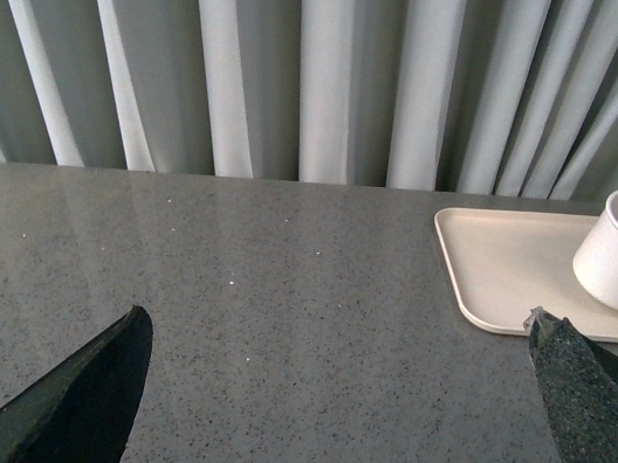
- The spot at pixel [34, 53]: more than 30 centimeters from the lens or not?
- Yes
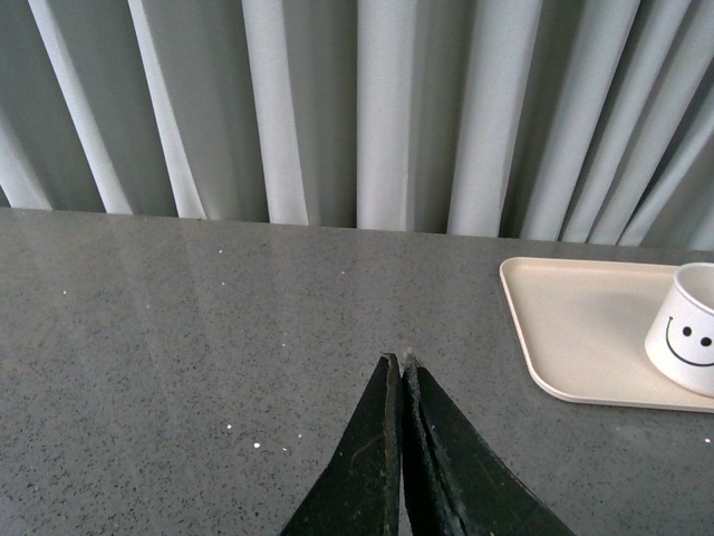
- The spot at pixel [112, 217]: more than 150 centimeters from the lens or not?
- No
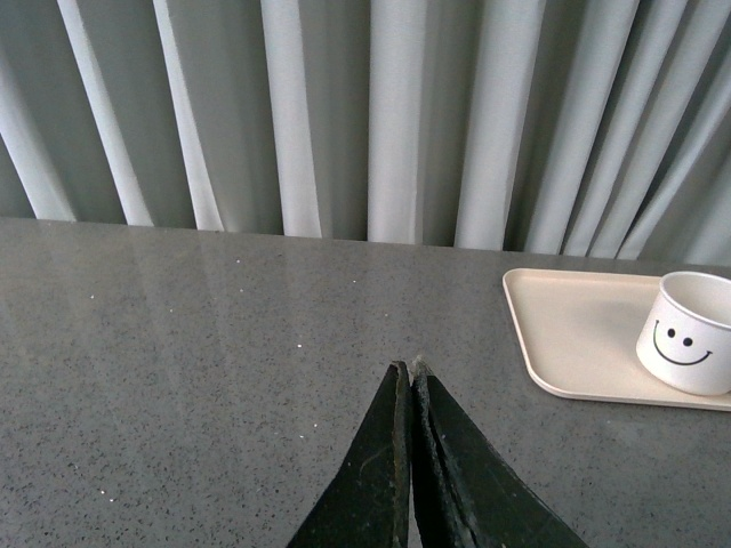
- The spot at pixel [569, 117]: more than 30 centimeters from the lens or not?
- Yes
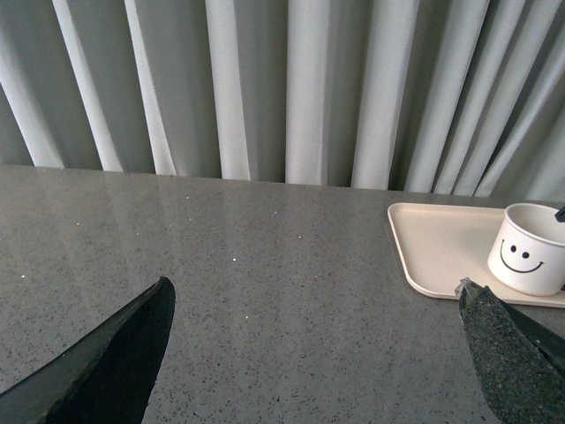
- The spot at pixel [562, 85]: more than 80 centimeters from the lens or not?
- No
